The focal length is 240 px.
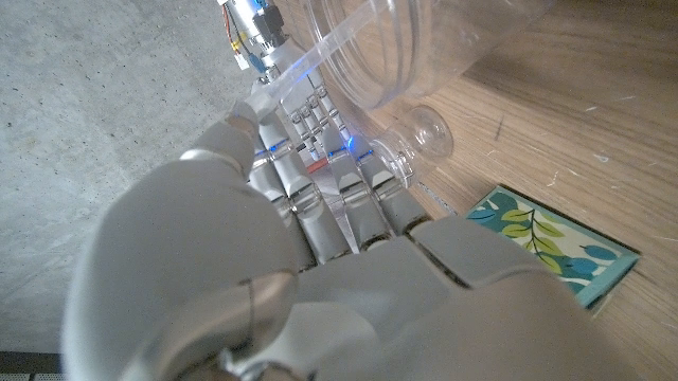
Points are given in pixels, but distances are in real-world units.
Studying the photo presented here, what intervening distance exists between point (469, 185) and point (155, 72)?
84.0cm

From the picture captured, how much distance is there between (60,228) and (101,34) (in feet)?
2.024

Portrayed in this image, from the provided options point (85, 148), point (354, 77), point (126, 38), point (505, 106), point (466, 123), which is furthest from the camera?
point (85, 148)

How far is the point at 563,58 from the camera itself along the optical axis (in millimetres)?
154

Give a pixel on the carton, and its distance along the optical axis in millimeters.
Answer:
[556, 249], 197 millimeters

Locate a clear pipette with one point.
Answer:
(318, 52)

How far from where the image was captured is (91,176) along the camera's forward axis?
0.751m

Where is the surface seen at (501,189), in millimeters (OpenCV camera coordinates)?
(181, -6, 256)

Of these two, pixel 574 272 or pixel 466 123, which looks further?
pixel 466 123

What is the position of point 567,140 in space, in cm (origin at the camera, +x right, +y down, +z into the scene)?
(17.6, -3.9, 17.8)

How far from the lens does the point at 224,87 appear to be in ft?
2.568

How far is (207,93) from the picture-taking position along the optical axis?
770 millimetres

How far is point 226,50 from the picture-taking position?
28.66 inches

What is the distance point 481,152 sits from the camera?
263 millimetres

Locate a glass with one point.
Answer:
(425, 43)

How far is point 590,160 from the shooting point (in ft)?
0.564

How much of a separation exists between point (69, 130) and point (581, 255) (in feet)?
3.493

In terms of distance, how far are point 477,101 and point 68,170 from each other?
1.055 m

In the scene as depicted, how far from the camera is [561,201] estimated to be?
209 millimetres
